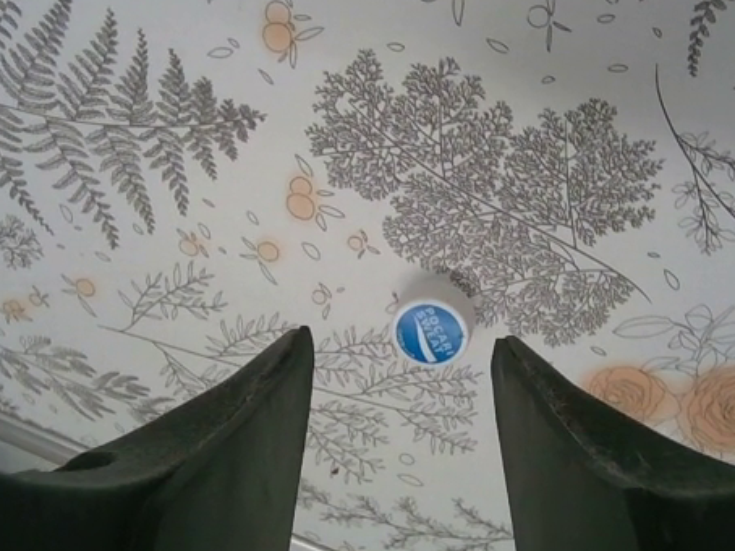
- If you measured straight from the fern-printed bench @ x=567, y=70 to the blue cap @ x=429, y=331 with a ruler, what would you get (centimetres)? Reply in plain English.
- A string stretched from the fern-printed bench @ x=567, y=70 to the blue cap @ x=429, y=331 would measure 10.0 cm.
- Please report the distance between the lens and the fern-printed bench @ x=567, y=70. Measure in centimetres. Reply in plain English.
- The fern-printed bench @ x=567, y=70 lies at roughly 19.6 cm from the camera.
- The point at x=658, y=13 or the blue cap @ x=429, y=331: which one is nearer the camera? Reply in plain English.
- Between the point at x=658, y=13 and the blue cap @ x=429, y=331, the one closer to the camera is the point at x=658, y=13.
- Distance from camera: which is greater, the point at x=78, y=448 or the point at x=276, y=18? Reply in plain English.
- Ranking the point at x=78, y=448 and the point at x=276, y=18 by depth, the farther comes out as the point at x=78, y=448.
